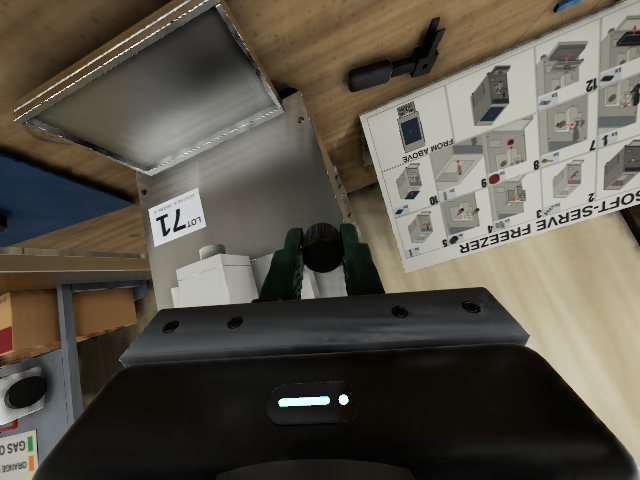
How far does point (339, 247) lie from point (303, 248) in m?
0.02

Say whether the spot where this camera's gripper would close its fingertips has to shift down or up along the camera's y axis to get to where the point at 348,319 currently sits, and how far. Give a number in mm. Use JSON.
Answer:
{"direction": "down", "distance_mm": 25}

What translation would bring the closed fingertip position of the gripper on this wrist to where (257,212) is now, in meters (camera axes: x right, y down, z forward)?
(-0.070, -0.029, 0.088)

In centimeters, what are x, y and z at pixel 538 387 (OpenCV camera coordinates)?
(4.5, 3.0, 4.7)

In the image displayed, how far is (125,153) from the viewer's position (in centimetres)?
25.7

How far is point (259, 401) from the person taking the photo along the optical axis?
0.163 feet

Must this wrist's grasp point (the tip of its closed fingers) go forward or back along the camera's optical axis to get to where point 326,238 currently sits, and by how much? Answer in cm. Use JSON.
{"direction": "back", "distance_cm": 2.5}

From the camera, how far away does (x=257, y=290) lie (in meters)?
0.22

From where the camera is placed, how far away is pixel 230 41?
0.594 feet

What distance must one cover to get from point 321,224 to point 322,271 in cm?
3.2

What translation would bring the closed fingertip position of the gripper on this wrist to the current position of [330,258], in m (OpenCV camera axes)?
(0.005, 0.013, -0.019)

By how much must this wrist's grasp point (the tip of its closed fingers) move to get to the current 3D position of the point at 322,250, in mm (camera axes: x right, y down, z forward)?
(0, 8, -22)

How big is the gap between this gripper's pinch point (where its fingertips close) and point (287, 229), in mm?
86

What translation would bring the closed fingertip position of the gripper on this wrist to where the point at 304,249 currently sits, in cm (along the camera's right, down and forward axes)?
(-1.1, 0.7, -2.2)

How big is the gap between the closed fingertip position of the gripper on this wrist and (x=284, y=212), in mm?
94

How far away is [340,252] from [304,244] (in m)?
0.02

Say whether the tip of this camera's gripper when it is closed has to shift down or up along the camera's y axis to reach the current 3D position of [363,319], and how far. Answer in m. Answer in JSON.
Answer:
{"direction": "down", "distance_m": 0.025}

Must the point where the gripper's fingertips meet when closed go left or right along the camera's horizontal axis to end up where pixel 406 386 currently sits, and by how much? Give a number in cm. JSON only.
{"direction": "right", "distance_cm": 1.7}

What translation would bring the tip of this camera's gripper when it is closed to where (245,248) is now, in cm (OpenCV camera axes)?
(-8.3, 1.1, 8.7)

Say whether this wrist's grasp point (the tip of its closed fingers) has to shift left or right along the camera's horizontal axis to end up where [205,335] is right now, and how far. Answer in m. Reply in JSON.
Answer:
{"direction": "left", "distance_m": 0.035}
